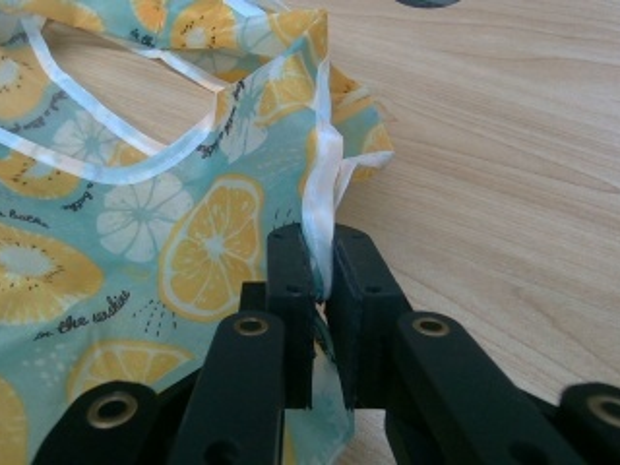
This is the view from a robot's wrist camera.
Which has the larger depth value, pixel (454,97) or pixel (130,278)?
pixel (454,97)
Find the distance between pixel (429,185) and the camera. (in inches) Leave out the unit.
6.9
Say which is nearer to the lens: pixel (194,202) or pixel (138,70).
pixel (194,202)
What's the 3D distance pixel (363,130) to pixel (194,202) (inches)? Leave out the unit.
2.9
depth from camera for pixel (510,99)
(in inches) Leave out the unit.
7.6
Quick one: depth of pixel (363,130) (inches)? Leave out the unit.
6.8
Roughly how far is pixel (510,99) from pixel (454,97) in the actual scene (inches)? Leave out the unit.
0.9
